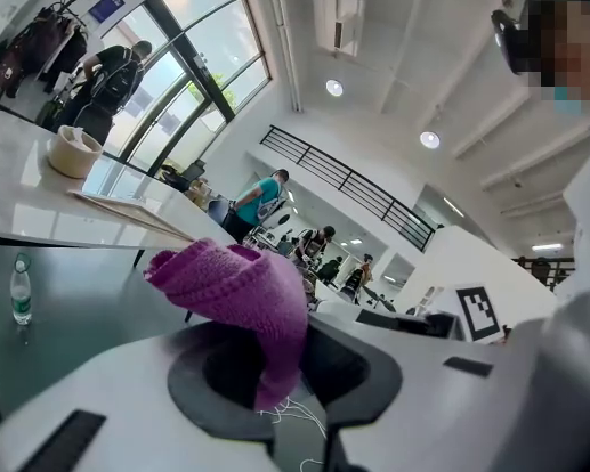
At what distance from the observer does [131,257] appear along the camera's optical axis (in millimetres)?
1180

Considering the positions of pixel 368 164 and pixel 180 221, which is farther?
pixel 368 164

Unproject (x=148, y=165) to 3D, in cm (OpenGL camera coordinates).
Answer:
(-331.6, 159.6, -296.4)

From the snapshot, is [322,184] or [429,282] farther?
[322,184]

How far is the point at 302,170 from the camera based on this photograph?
511.5 cm

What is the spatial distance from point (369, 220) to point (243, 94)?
5.254 meters

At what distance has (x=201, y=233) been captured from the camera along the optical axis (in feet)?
2.382

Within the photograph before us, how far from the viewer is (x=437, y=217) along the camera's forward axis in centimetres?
529.4

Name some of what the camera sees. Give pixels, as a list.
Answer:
- cloth (239, 289)
- coat rack (43, 37)

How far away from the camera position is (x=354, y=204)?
16.187ft

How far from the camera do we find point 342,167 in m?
5.111

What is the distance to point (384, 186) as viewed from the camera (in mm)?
4980

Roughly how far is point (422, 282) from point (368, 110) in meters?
5.655

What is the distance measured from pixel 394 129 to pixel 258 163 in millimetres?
4977

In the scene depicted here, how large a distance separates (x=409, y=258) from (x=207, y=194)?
601.2cm

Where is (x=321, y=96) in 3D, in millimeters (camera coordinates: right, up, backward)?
(1061, 5095, -5226)

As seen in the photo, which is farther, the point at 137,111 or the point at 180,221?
the point at 137,111

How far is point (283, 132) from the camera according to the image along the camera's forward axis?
5.363 metres
